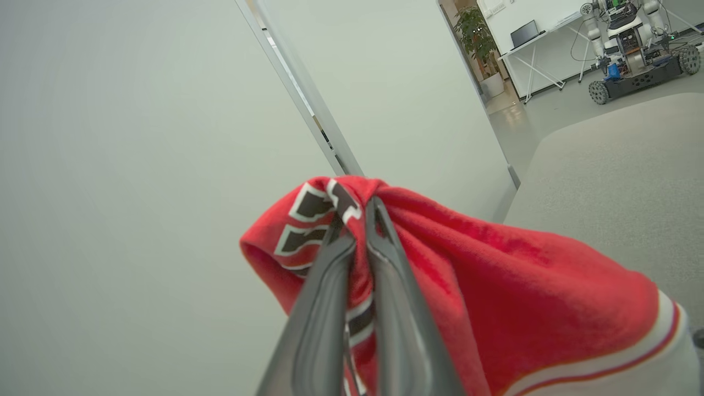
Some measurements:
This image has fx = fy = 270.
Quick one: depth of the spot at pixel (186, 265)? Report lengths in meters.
0.487
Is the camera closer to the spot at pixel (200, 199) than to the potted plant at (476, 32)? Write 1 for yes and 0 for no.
1
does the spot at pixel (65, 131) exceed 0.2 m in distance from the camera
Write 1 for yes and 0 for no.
1
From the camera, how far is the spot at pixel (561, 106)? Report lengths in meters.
2.227
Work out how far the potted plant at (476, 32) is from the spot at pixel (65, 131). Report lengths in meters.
4.468
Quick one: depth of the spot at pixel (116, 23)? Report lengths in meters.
0.452
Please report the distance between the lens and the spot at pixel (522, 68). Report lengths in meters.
2.911
